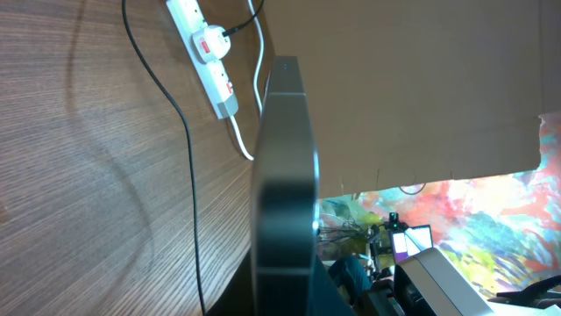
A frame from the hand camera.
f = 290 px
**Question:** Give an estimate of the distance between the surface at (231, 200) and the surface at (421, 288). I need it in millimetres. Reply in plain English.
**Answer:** Straight-line distance, the surface at (231, 200) to the surface at (421, 288): 411 millimetres.

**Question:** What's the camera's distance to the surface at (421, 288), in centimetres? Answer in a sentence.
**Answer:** The range from the camera to the surface at (421, 288) is 13.5 centimetres.

